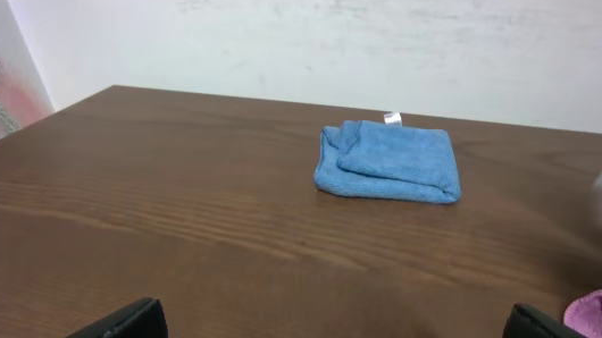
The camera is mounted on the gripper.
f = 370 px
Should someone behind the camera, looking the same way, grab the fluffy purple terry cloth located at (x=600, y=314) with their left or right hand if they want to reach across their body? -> left
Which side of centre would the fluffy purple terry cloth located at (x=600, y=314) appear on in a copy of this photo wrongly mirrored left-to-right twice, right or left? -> right
